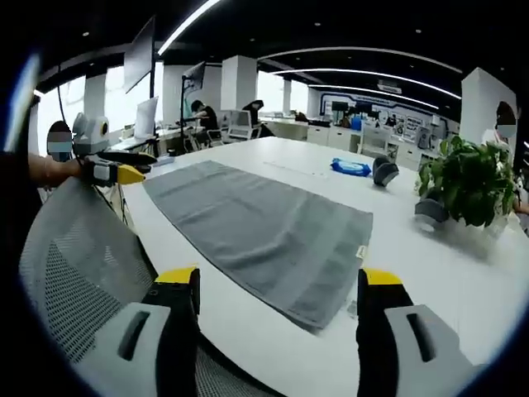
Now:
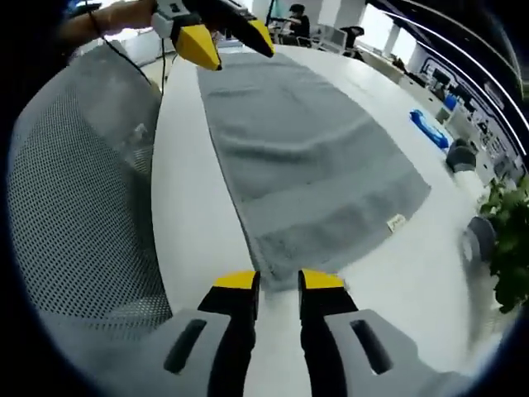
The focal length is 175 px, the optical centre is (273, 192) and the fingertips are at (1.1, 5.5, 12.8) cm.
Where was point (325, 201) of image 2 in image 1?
[311, 268]
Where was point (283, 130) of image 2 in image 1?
[255, 235]
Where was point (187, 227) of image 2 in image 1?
[238, 328]
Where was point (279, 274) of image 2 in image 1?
[317, 319]
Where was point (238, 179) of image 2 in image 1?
[251, 283]
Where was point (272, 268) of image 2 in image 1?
[311, 319]
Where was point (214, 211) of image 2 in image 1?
[250, 309]
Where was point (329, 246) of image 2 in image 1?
[330, 290]
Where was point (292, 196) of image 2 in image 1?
[291, 276]
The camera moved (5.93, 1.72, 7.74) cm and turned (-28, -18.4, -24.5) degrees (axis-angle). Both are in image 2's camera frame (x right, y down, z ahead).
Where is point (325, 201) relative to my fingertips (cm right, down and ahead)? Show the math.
Same point in image 1: (311, 268)
Lens distortion: small
With the camera's turn undone = (311, 268) rotated by (28, 18.4, 24.5) degrees = (349, 203)
Disparity in x = 349 − 325 = 24 px
Pixels from centre = 349 − 273 = 76 px
Depth = (focal length × move right − pixels from centre × move ahead) / disparity = (175 × 5.93 − 76 × 7.74) / 24 = (1037.75 − 588.24) / 24 = 449.51 / 24 = 18.7 cm
Right of the camera = (x − centre x) × depth / focal length = (325 − 273) × 18.7 / 175 = 5.6 cm
Down from the camera = (y − centre y) × depth / focal length = (201 − 192) × 18.7 / 175 = 1.0 cm
From the fingertips = (right, down, depth) − fingertips = (5.6, 1.0, 18.7) − (1.1, 5.5, 12.8) = (4.5, -4.5, 5.9) cm
Between the fingers? no
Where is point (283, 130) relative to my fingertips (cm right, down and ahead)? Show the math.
Same point in image 1: (255, 235)
Lens distortion: small
With the camera's turn undone = (255, 235) rotated by (28, 18.4, 24.5) degrees = (313, 150)
Disparity in x = 313 − 283 = 30 px
Pixels from centre = 313 − 273 = 40 px
Depth = (focal length × move right − pixels from centre × move ahead) / disparity = (175 × 5.93 − 40 × 7.74) / 30 = (1037.75 − 309.6) / 30 = 728.15 / 30 = 24.3 cm
Right of the camera ≈ 1.4 cm
Down from the camera ≈ -9.1 cm
From the fingertips = (right, down, depth) − fingertips = (1.4, -9.1, 24.3) − (1.1, 5.5, 12.8) = (0.3, -14.6, 11.5) cm
Between the fingers? no
